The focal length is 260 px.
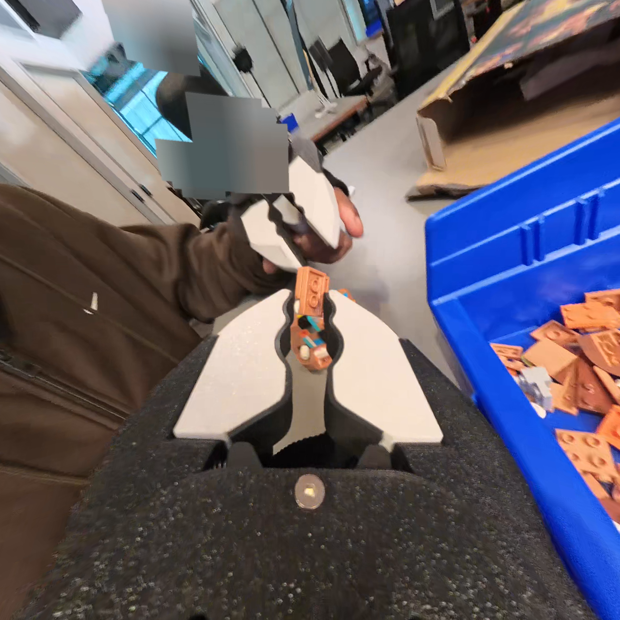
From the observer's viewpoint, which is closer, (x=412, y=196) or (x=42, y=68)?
(x=412, y=196)

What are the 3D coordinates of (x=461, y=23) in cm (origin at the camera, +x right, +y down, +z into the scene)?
(89.0, -168.1, 152.4)

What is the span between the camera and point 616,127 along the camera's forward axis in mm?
105

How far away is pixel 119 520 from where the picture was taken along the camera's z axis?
0.158 feet

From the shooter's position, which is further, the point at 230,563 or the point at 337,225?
the point at 337,225

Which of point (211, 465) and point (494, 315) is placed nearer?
point (211, 465)

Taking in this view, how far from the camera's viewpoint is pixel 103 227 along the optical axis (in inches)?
13.19

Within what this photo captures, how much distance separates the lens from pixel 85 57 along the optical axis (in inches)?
121.38

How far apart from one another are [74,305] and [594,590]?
1.240 feet

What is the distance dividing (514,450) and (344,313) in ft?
0.27

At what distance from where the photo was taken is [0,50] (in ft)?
7.21

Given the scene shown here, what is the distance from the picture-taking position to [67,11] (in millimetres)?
2753

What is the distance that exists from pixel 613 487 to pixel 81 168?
362.4 cm

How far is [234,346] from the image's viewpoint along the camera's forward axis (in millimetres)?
90

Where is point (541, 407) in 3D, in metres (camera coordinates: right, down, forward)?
(0.119, 0.050, 0.133)

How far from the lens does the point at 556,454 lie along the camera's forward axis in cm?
9.2

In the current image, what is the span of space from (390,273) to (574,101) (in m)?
0.29
